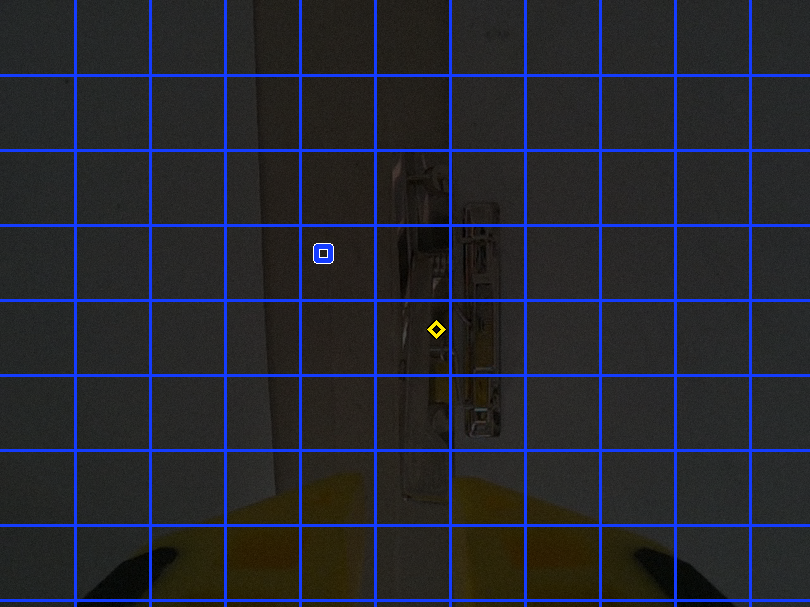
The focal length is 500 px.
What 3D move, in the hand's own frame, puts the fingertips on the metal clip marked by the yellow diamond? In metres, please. Right: 0.008 m, up: 0.003 m, forward: 0.064 m.
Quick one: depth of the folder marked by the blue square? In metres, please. 0.150 m.
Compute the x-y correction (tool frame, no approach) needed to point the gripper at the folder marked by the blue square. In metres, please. Left: 0.026 m, up: 0.024 m.
